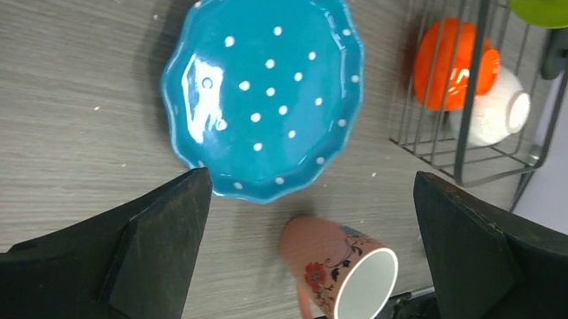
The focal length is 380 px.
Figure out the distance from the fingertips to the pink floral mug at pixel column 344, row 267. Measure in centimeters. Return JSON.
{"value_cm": 19.1}
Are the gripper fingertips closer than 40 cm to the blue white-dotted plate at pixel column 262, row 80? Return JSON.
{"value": true}
